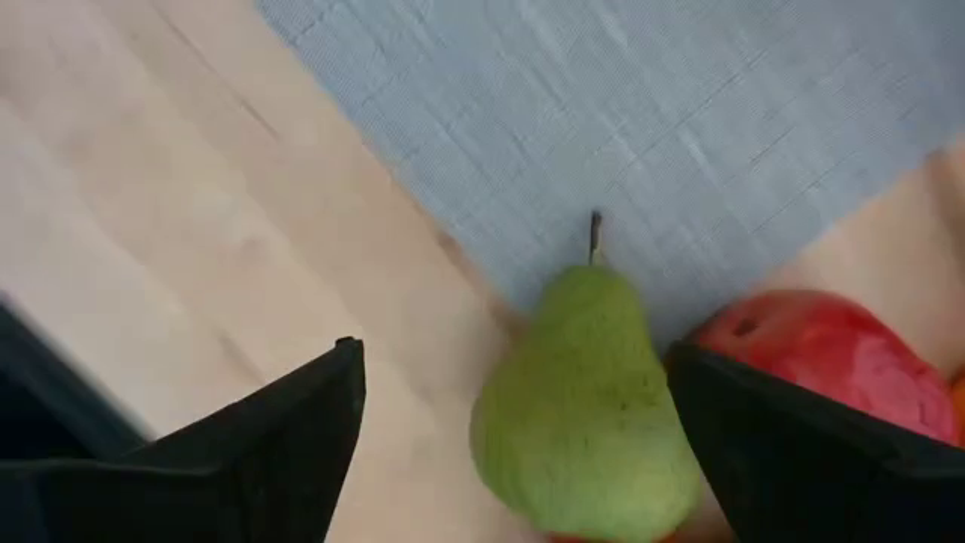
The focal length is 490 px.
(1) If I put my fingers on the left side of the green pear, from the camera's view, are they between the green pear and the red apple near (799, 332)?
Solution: No.
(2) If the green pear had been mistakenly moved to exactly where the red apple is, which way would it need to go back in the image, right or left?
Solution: Left.
